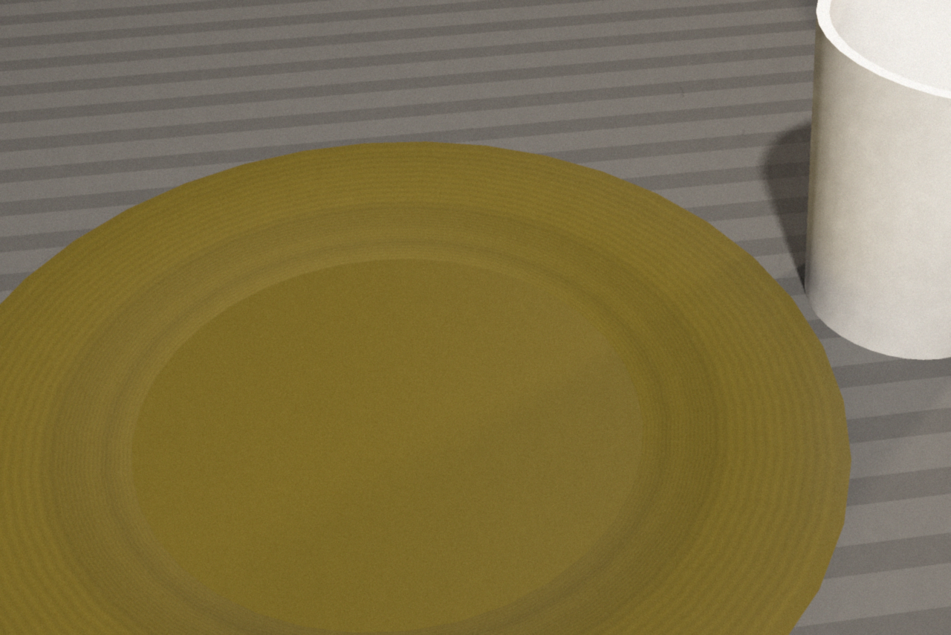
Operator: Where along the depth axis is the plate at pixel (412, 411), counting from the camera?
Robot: 11.6 in.
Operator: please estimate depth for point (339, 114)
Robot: 16.2 in.
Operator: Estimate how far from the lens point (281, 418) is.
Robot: 11.6 in.
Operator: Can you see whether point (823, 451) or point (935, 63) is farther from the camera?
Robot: Point (935, 63).
